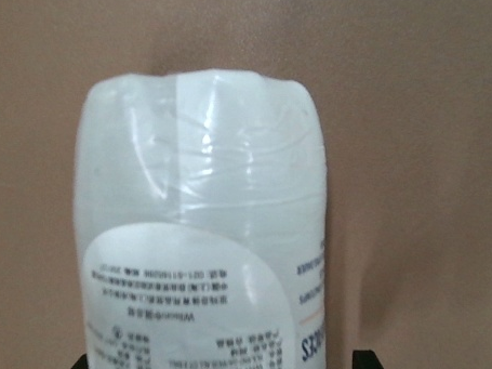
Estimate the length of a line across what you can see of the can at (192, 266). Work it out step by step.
Real size: about 6.7 cm
Edge pixels: (79, 266), (323, 266)
Apparent size = 323 - 79 = 244 px
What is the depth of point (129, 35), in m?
0.162
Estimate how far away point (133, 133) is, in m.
0.103
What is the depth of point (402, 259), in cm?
16.5
